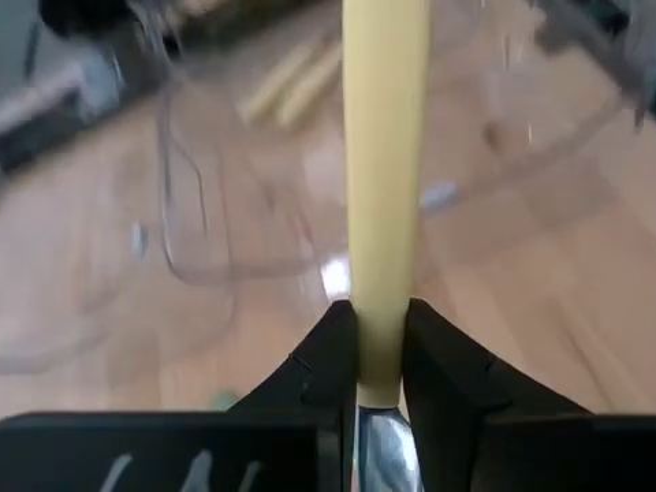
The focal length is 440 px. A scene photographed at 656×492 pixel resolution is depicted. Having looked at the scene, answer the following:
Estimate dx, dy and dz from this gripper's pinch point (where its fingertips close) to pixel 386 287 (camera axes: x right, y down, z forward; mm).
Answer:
(-1, -11, -16)

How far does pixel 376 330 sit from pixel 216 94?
422mm

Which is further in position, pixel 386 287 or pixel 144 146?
pixel 144 146

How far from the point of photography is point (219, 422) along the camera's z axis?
0.116ft

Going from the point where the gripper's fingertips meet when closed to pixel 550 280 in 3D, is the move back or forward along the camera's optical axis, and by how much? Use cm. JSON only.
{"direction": "forward", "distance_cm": 14.0}

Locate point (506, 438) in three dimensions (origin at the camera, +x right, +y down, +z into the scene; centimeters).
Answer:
(2.1, 2.3, 5.2)

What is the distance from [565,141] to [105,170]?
43.3 centimetres

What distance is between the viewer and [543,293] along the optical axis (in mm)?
248

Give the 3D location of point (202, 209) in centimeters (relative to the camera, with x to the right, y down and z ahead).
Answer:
(-10.8, -3.1, 38.9)

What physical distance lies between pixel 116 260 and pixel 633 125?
1.354 ft

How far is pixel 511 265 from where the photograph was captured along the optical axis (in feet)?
0.859

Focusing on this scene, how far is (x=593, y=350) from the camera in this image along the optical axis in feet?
0.734

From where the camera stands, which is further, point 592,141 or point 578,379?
point 592,141

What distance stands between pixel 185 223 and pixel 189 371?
0.437ft

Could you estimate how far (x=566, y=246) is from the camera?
254mm

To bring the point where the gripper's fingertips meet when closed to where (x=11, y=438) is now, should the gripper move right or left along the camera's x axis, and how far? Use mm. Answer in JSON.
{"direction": "left", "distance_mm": 39}

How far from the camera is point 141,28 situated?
473mm

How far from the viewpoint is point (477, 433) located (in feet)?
0.197

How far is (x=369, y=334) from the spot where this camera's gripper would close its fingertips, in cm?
1.3

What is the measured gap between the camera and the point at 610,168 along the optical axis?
0.266 metres

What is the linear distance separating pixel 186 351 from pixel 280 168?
163 millimetres

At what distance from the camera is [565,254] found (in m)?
0.253

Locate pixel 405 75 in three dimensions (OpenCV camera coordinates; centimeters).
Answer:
(1.4, -3.1, 8.1)

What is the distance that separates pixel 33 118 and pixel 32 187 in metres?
0.097

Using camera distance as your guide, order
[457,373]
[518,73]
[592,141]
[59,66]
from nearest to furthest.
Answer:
[457,373] → [592,141] → [518,73] → [59,66]

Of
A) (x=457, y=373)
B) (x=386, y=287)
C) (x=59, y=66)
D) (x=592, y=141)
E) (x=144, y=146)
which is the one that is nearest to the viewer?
(x=457, y=373)

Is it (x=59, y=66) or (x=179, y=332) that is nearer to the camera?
(x=179, y=332)
